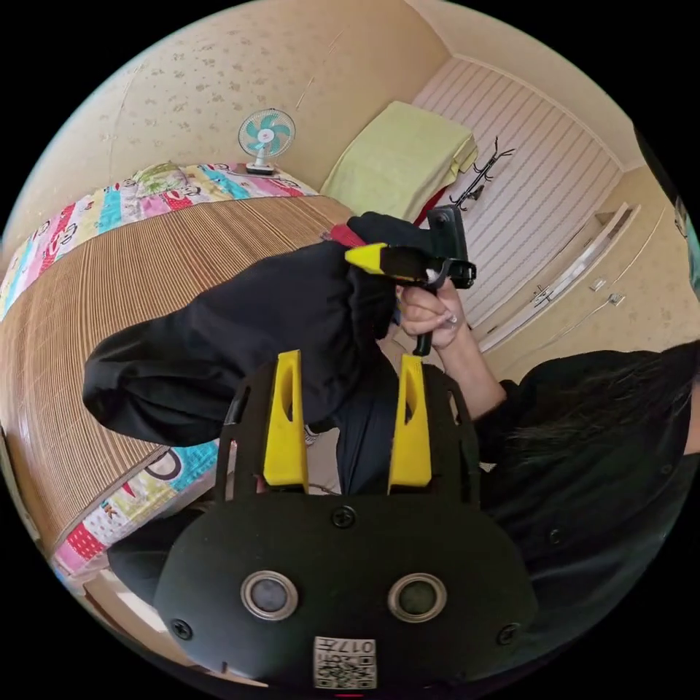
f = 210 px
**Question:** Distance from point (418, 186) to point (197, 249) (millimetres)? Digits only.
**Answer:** 1653

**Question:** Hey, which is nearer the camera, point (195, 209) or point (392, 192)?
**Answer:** point (195, 209)

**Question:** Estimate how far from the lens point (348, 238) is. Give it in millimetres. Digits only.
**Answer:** 516

